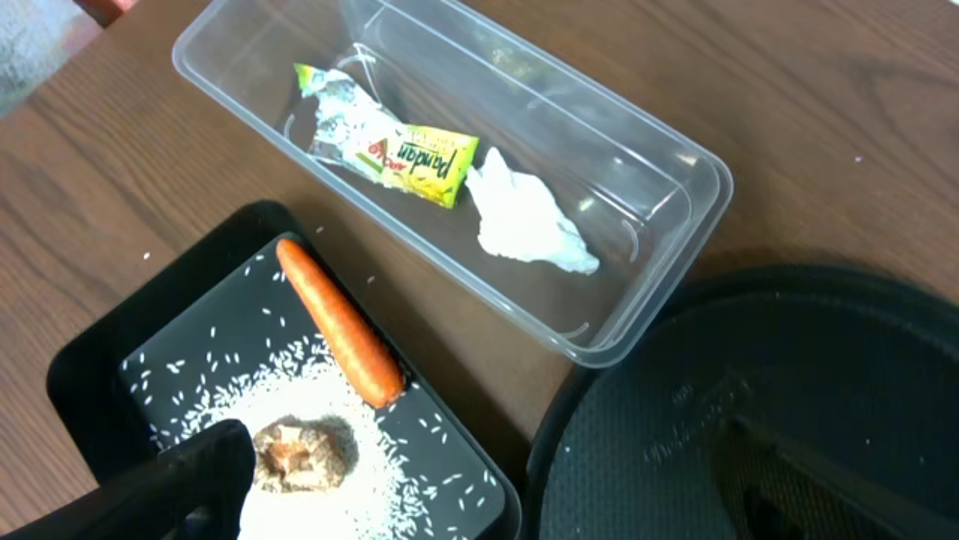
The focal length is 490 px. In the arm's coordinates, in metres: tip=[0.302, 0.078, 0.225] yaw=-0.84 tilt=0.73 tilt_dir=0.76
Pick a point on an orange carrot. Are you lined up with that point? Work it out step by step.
Orange carrot: at (370, 369)
Spot straight below the gripper: (489, 416)
Gap right in the image ≈ -0.074 m
Gap up in the image ≈ 0.028 m
Image right, in the arm's axes = (cos(yaw), sin(yaw)) = (cos(-0.84), sin(-0.84)) = (0.667, -0.745)
Image up, in the arm's axes = (-sin(yaw), cos(yaw)) = (0.745, 0.667)
Move = gap right × image right + gap up × image up = -0.074 × (0.667, -0.745) + 0.028 × (0.745, 0.667) = (-0.028, 0.074) m
Target = tip + move = (0.302, 0.078) + (-0.028, 0.074) = (0.274, 0.152) m
Length of the move = √((-0.028)² + 0.074²) = 0.079 m
Lined up (within 0.02 m)? 0.079 ≥ 0.02, so no
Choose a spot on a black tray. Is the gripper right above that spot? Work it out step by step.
Black tray: at (155, 324)
Spot straight below the gripper: (489, 416)
Gap right in the image ≈ -0.235 m
Gap up in the image ≈ 0.059 m
Image right, in the arm's axes = (cos(yaw), sin(yaw)) = (cos(-0.84), sin(-0.84)) = (0.667, -0.745)
Image up, in the arm's axes = (-sin(yaw), cos(yaw)) = (0.745, 0.667)
Move = gap right × image right + gap up × image up = -0.235 × (0.667, -0.745) + 0.059 × (0.745, 0.667) = (-0.113, 0.214) m
Target = tip + move = (0.302, 0.078) + (-0.113, 0.214) = (0.189, 0.292) m
Length of the move = √((-0.113)² + 0.214²) = 0.242 m
Lined up (within 0.02 m)? 0.242 ≥ 0.02, so no
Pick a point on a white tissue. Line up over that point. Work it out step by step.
White tissue: at (528, 233)
Spot straight below the gripper: (489, 416)
Gap right in the image ≈ 0.024 m
Gap up in the image ≈ 0.113 m
Image right, in the arm's axes = (cos(yaw), sin(yaw)) = (cos(-0.84), sin(-0.84)) = (0.667, -0.745)
Image up, in the arm's axes = (-sin(yaw), cos(yaw)) = (0.745, 0.667)
Move = gap right × image right + gap up × image up = 0.024 × (0.667, -0.745) + 0.113 × (0.745, 0.667) = (0.100, 0.057) m
Target = tip + move = (0.302, 0.078) + (0.100, 0.057) = (0.402, 0.135) m
Length of the move = √(0.100² + 0.057²) = 0.115 m
Lined up before the move (within 0.02 m)? 0.115 ≥ 0.02, so no
